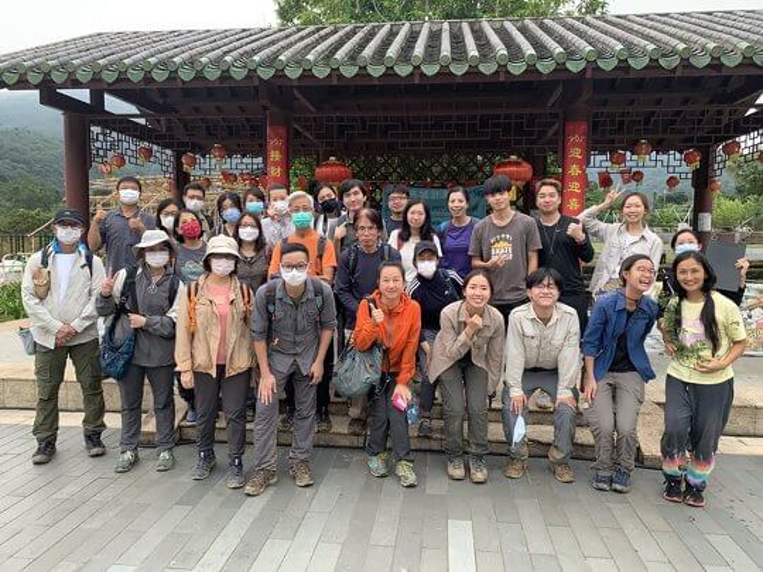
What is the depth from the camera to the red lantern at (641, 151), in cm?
807.0
